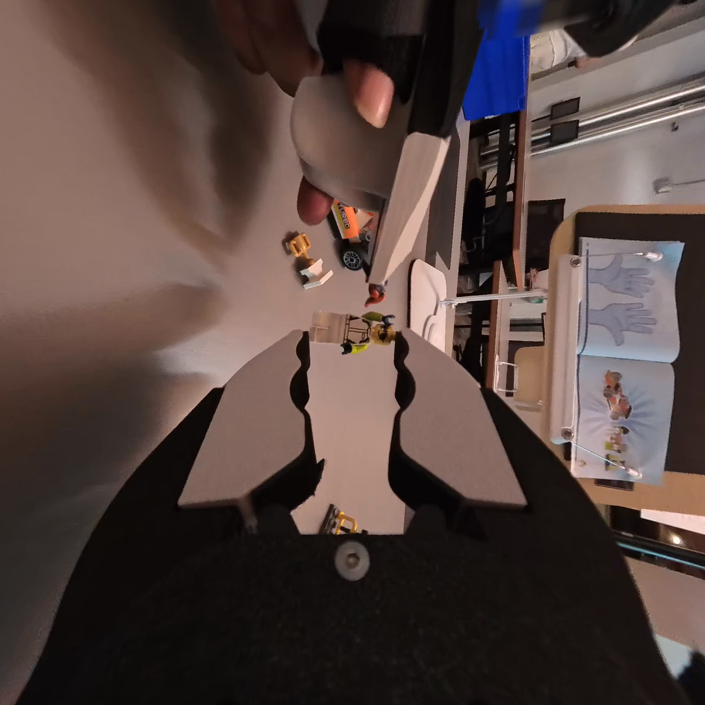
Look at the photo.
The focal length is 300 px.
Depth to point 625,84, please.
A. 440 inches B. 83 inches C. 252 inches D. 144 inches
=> D
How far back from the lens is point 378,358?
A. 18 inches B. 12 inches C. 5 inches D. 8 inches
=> B
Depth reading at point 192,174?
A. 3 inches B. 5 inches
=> B
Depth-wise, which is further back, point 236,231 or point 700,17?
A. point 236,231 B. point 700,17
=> B
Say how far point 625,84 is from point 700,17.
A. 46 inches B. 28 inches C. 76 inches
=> B
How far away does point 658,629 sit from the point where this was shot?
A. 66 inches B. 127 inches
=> B
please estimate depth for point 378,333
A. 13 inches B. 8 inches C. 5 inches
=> C
